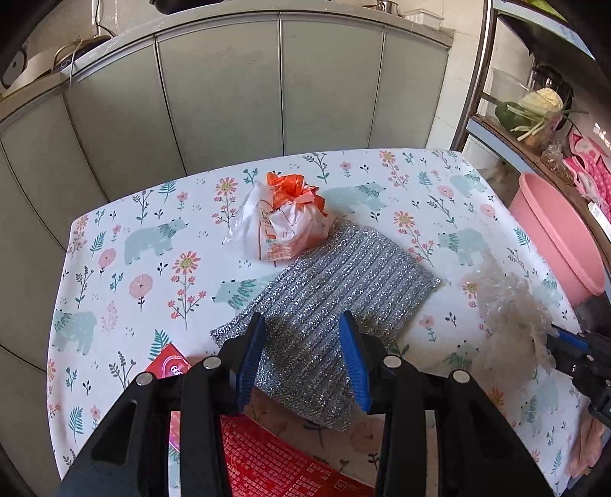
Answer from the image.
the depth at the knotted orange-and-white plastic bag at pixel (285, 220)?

5.4 inches

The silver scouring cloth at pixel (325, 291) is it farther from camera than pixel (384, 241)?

No

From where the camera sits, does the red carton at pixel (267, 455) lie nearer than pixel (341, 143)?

Yes

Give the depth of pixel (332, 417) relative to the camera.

4.0 inches

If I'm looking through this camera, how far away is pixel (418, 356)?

4.9 inches

